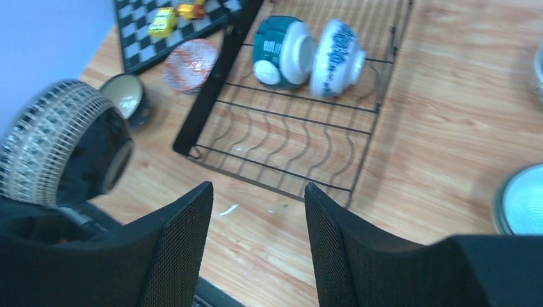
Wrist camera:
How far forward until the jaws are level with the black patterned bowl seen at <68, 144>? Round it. 2 inches more.
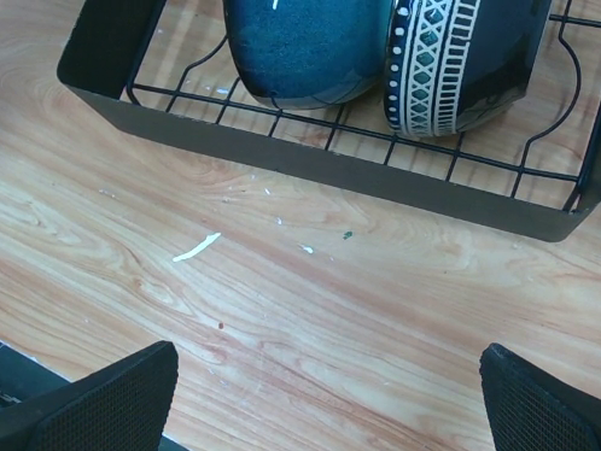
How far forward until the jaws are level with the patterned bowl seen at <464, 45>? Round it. 5 inches more.
